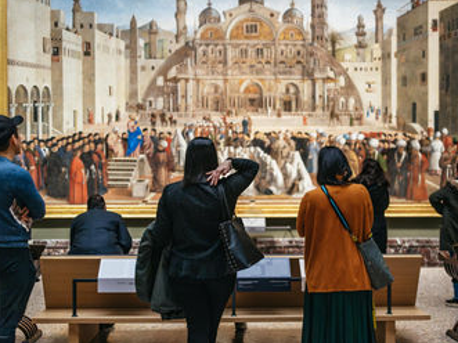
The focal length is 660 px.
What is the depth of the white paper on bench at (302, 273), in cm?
622.1
